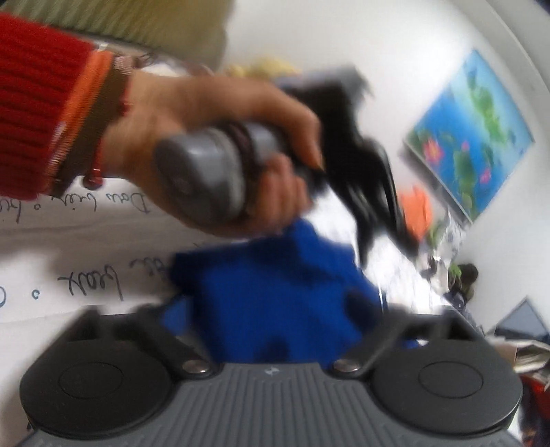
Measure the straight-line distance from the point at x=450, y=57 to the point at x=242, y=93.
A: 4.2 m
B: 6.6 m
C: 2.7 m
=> C
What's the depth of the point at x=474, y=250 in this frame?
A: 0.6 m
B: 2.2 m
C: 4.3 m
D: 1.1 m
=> B
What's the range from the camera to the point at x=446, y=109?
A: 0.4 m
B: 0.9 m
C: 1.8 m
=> C
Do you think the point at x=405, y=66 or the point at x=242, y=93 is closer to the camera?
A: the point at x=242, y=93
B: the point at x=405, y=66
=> A
